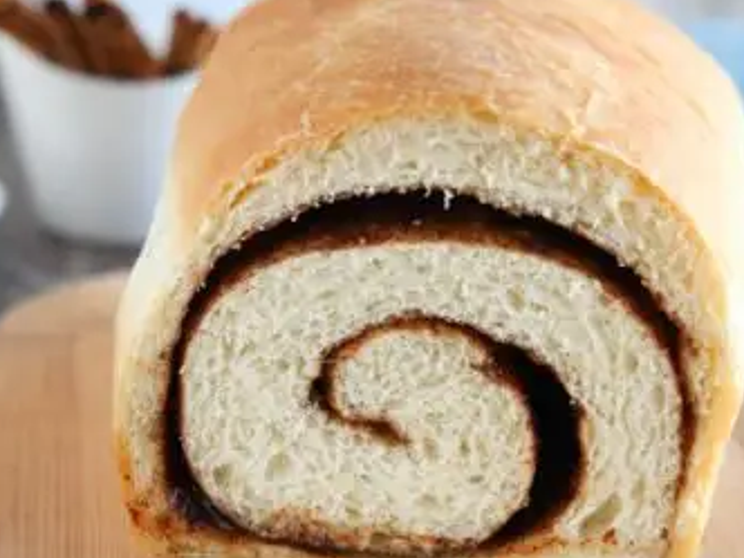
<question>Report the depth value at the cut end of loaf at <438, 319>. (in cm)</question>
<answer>about 70.8 centimeters</answer>
